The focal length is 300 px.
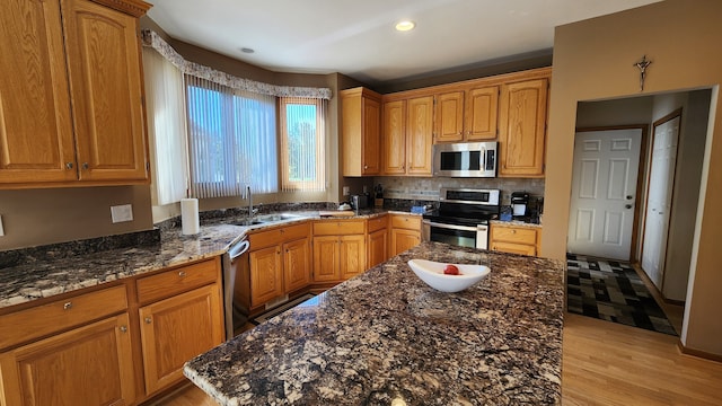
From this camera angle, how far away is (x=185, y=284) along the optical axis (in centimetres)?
184

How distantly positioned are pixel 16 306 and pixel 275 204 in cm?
259

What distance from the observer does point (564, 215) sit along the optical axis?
272 centimetres

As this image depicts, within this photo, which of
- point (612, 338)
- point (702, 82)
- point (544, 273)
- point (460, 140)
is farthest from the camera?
point (460, 140)

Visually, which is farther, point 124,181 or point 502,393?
point 124,181

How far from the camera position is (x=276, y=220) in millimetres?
3316

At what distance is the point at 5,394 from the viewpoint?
1279 millimetres

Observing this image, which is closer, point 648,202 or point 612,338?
point 612,338

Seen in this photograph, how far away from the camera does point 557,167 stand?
2723 mm

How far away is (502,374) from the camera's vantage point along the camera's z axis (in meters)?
0.75

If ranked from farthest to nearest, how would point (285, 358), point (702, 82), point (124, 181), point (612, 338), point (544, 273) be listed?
1. point (612, 338)
2. point (702, 82)
3. point (124, 181)
4. point (544, 273)
5. point (285, 358)

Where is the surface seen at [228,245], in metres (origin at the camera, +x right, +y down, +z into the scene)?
(-0.94, 0.30, 2.11)

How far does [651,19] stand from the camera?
7.45 feet

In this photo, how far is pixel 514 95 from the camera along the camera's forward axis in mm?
3172

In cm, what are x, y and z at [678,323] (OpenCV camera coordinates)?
(294, 111, 275)

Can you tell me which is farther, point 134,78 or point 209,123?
point 209,123

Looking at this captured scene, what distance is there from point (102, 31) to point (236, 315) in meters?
2.10

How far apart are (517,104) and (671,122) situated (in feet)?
6.25

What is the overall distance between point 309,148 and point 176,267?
2.39 meters

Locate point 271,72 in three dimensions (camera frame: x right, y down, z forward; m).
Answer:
(-1.10, -1.60, 3.64)

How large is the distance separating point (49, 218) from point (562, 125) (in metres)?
3.87

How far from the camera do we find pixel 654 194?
3805 mm

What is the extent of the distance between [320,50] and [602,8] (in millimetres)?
2392
